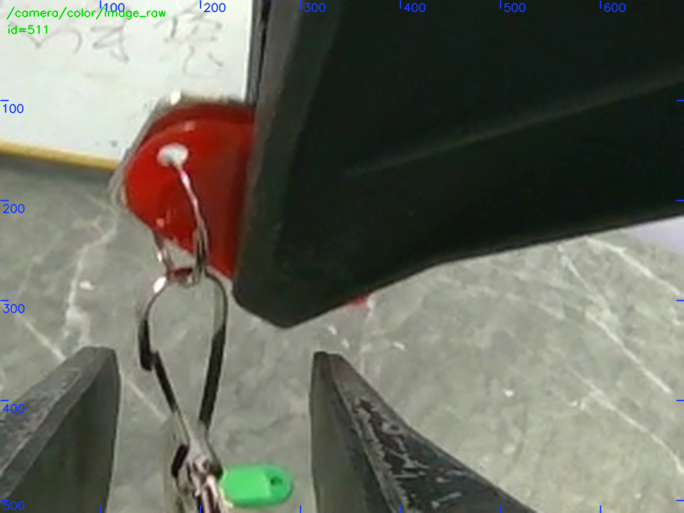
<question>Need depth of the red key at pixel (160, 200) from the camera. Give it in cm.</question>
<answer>Approximately 12.2 centimetres</answer>
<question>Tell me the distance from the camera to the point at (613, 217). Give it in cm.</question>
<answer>Approximately 11.3 centimetres</answer>
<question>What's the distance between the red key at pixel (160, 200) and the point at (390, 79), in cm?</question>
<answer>Approximately 4.0 centimetres</answer>
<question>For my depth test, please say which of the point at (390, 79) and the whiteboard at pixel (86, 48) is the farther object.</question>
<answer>The whiteboard at pixel (86, 48)</answer>
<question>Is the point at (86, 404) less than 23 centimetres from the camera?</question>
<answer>Yes</answer>
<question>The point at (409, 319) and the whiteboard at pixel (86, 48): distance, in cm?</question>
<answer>Approximately 31.8 centimetres</answer>
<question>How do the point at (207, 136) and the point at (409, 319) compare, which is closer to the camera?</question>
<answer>The point at (207, 136)</answer>
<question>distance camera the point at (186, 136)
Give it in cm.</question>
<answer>Approximately 11.5 centimetres</answer>
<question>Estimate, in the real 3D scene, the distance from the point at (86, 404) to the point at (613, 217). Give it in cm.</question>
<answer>Approximately 6.9 centimetres</answer>
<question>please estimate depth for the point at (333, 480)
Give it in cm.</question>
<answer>Approximately 11.1 centimetres</answer>
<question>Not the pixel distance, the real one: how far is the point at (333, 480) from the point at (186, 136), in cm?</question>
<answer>Approximately 4.6 centimetres</answer>
